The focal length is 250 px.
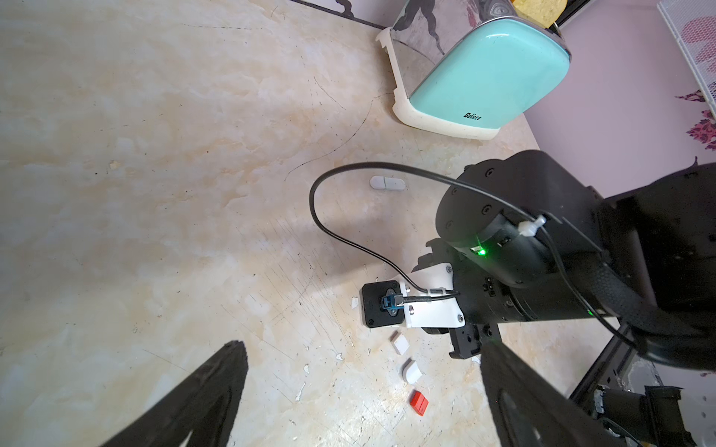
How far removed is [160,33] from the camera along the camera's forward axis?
27.7 cm

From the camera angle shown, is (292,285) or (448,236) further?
(292,285)

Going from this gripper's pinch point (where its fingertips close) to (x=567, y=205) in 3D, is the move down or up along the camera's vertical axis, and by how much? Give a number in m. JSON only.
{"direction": "up", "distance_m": 0.055}

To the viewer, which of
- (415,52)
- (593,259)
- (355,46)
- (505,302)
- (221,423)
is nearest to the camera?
(221,423)

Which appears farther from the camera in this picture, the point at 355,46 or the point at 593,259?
the point at 355,46

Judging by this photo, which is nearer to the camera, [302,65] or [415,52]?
[302,65]

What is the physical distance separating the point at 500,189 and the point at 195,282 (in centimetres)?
25.3

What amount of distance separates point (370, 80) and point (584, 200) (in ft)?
1.211

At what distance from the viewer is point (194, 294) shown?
0.222 meters

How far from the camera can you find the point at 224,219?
0.826ft

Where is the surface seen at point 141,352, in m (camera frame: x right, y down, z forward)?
(-0.171, 0.101, 0.195)

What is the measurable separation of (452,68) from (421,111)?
0.075 m

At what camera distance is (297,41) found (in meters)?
0.373

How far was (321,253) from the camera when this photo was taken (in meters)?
0.292

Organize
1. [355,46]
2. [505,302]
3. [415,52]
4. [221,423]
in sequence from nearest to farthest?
1. [221,423]
2. [505,302]
3. [415,52]
4. [355,46]

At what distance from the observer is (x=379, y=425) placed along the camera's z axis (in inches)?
10.41

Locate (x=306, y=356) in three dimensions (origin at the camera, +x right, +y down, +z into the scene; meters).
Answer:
(-0.054, 0.134, 0.251)

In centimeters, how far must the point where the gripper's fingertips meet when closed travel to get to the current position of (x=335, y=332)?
19.2

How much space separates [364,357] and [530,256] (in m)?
0.205

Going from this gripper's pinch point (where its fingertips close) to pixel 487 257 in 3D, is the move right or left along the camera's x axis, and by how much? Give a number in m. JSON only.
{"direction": "right", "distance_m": 0.079}

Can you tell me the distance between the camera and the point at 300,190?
0.993 feet

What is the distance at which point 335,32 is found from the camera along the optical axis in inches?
16.51

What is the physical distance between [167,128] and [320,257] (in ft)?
0.651

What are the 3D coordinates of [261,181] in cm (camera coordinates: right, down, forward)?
(-11.2, -3.4, 28.2)

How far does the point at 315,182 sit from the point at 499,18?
0.289 m

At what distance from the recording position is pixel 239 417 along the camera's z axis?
0.211 m

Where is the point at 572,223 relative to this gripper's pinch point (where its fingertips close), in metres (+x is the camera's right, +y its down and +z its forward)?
(0.109, -0.046, 0.034)
